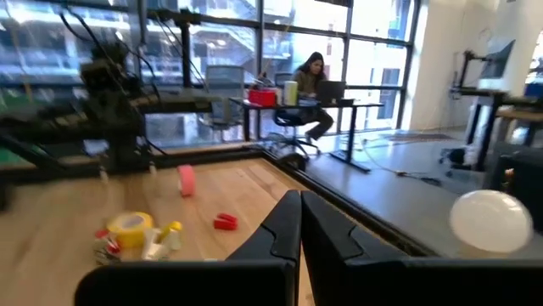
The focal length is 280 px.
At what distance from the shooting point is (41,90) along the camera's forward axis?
2.83 meters

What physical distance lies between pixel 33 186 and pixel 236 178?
0.43m

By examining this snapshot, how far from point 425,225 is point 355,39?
3.32 m

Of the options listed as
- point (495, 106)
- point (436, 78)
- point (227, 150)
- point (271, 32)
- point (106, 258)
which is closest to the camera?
point (106, 258)

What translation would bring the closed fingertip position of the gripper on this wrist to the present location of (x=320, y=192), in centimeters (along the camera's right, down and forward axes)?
(8.3, 7.0, 49.7)

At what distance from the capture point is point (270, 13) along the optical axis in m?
3.76

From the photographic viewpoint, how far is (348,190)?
8.759 feet

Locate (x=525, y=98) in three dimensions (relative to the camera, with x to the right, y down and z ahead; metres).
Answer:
(2.341, -0.512, 2.573)

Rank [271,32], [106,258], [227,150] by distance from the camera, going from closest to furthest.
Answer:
[106,258] → [227,150] → [271,32]

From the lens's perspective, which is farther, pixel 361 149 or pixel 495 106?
pixel 361 149

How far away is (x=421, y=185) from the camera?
2848 mm

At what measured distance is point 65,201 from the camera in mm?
523

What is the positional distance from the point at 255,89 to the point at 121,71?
6.637ft

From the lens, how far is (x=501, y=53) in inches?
110.04

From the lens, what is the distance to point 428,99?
16.268 feet

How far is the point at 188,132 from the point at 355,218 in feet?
9.98

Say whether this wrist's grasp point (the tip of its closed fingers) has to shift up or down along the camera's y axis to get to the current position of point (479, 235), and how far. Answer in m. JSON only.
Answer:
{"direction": "down", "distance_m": 0.058}

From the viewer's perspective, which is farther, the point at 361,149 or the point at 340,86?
the point at 361,149

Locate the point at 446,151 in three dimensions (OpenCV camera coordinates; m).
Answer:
(2.098, -0.008, 3.396)

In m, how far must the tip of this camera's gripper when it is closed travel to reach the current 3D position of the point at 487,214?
0.23

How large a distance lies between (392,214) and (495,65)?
6.643ft

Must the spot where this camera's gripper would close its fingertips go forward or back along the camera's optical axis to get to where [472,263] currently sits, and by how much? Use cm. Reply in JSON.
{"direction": "back", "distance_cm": 7.3}

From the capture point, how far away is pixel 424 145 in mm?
4191

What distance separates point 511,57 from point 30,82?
16.003 feet

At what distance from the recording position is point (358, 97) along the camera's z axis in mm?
4732

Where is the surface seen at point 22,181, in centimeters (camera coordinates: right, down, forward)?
(-55.1, 6.3, 58.6)

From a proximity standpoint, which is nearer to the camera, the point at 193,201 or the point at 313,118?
the point at 193,201
